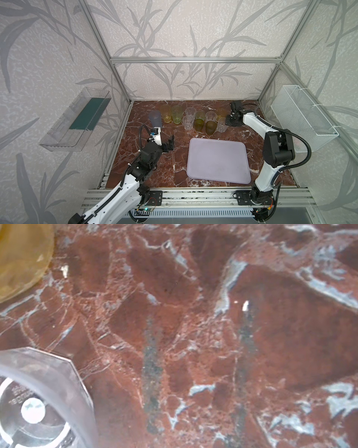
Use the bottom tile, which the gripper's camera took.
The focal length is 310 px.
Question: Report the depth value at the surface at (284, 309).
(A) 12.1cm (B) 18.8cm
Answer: B

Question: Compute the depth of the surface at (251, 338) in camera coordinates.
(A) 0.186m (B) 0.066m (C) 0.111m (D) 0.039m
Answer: A

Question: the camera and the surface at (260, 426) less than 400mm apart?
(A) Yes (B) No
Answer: A

